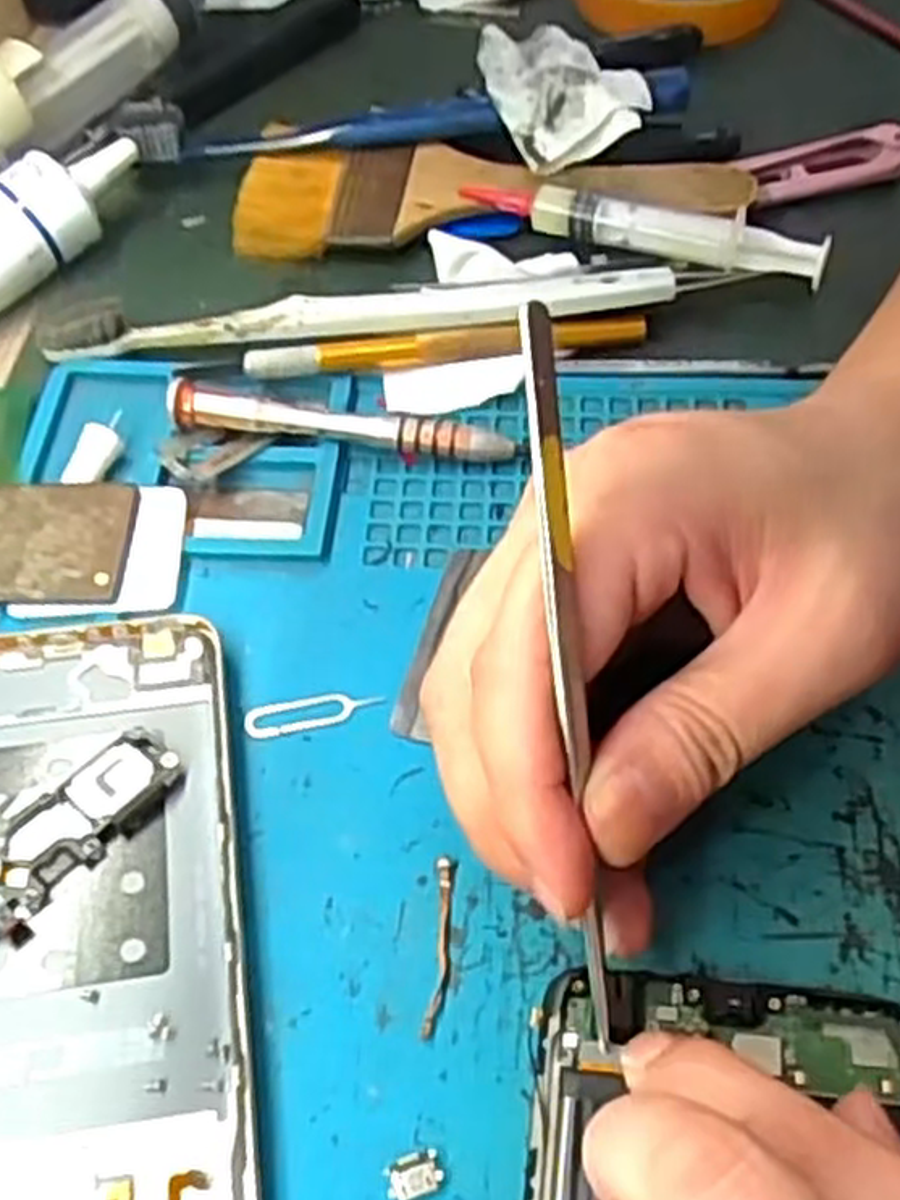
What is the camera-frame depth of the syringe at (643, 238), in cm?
33.5
